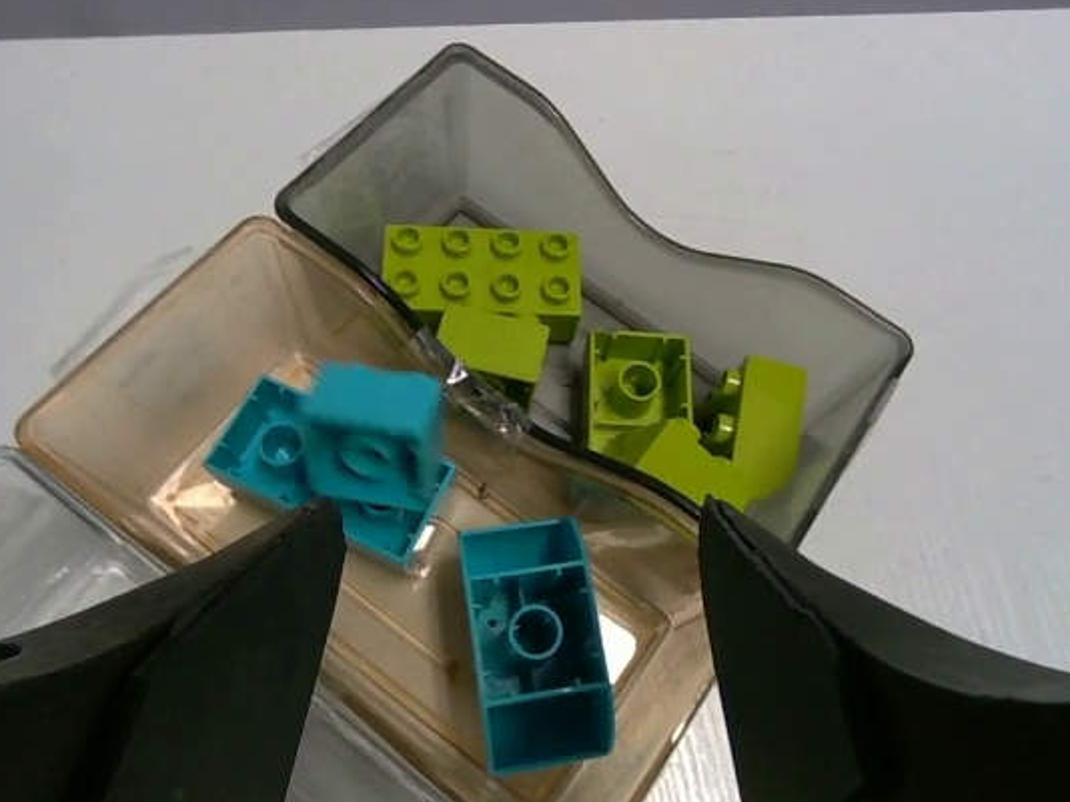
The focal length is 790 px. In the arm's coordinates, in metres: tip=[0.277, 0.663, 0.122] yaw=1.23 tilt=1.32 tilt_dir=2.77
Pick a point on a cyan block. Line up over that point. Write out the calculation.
Cyan block: pixel (544, 684)
Where the gripper would land: (499, 581)
Offset right in the picture: about 0.012 m
Offset up in the picture: about -0.024 m
Picture right, in the arm's axes = (cos(yaw), sin(yaw)) = (cos(1.23), sin(1.23)) = (0.334, 0.942)
Picture up, in the arm's axes = (-sin(yaw), cos(yaw)) = (-0.942, 0.334)
Move = offset right * picture right + offset up * picture up = 0.012 * (0.334, 0.942) + (-0.024) * (-0.942, 0.334) = (0.027, 0.003) m
Target = tip + move = (0.277, 0.663) + (0.027, 0.003) = (0.304, 0.666) m
Length of the move = sqrt(0.027^2 + 0.003^2) = 0.027 m
Already lined up (within 0.02 m)? 0.027 >= 0.02, so no
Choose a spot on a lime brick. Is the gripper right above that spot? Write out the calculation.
Lime brick: pixel (499, 347)
Where the gripper would land: (499, 581)
Offset right in the picture: about -0.002 m
Offset up in the picture: about 0.069 m
Picture right, in the arm's axes = (cos(yaw), sin(yaw)) = (cos(1.23), sin(1.23)) = (0.334, 0.942)
Picture up, in the arm's axes = (-sin(yaw), cos(yaw)) = (-0.942, 0.334)
Move = offset right * picture right + offset up * picture up = -0.002 * (0.334, 0.942) + 0.069 * (-0.942, 0.334) = (-0.066, 0.021) m
Target = tip + move = (0.277, 0.663) + (-0.066, 0.021) = (0.211, 0.684) m
Length of the move = sqrt((-0.066)^2 + 0.021^2) = 0.069 m
Lined up (within 0.02 m)? 0.069 >= 0.02, so no
